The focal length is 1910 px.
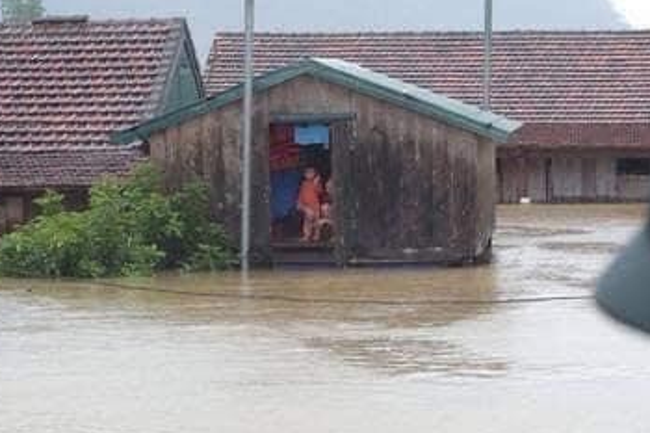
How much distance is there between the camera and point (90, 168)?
2746cm

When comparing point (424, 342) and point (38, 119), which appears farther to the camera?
point (38, 119)

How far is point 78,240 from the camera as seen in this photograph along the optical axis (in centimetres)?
2118

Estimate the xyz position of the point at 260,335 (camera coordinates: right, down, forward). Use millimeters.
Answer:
(-487, 903, 14479)

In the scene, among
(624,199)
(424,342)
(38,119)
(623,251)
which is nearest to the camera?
(623,251)

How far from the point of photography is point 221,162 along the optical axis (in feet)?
75.4

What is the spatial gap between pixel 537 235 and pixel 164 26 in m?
7.05

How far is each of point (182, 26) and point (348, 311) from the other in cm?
1519

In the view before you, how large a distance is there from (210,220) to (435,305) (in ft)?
20.9

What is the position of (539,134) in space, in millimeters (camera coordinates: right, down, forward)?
(4339, -1653, 38587)

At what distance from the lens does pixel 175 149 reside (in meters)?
23.1

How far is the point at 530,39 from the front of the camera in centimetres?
4263

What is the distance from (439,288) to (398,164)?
152 inches

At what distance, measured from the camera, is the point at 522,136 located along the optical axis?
127ft

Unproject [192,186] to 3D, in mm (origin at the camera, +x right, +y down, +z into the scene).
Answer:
(-1587, -355, 22777)

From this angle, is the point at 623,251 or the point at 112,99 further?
the point at 112,99

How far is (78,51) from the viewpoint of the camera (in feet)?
100

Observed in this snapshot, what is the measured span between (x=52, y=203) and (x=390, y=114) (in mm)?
4195

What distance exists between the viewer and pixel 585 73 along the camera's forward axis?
135 feet

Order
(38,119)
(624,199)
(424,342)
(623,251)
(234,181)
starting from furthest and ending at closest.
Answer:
1. (624,199)
2. (38,119)
3. (234,181)
4. (424,342)
5. (623,251)

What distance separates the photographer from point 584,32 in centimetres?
4292

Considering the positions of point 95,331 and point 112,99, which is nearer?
point 95,331

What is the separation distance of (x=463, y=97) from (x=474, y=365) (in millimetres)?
27993
